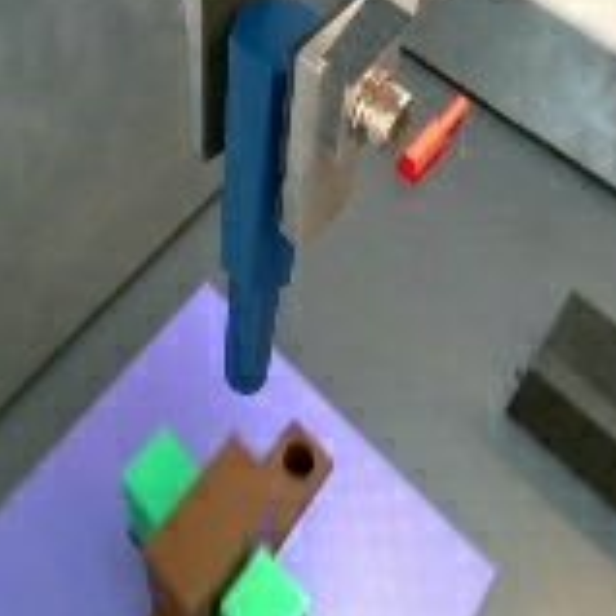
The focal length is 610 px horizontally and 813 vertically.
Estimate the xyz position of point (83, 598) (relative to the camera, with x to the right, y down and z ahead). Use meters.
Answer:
(-0.123, 0.119, 0.321)

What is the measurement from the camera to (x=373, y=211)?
56.1 cm

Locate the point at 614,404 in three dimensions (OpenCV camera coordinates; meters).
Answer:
(0.227, 0.054, 0.487)

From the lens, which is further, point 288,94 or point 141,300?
point 141,300

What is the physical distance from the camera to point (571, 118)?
61.4 centimetres

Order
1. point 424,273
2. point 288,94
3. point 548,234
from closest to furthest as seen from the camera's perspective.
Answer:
point 288,94 → point 424,273 → point 548,234

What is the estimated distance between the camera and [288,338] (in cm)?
48.4

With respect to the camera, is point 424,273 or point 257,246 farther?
point 424,273

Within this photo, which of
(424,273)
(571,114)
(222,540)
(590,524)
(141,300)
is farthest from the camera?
(571,114)

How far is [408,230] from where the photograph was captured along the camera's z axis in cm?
55.5

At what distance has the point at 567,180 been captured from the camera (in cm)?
61.1

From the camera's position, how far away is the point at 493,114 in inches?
25.37

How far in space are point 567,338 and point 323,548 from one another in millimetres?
253

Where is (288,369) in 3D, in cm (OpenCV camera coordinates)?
(-1.4, 3.1, 40.7)

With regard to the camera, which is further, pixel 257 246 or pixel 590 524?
pixel 590 524

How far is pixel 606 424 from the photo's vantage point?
42.7 centimetres

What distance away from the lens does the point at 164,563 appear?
25.9 cm

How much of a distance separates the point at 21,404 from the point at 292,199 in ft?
1.193

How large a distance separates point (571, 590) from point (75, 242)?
0.392 metres

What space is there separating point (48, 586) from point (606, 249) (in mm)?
502

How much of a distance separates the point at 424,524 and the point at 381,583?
0.039m

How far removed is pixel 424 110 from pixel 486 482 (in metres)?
0.306

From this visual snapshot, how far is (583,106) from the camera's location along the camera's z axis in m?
0.610
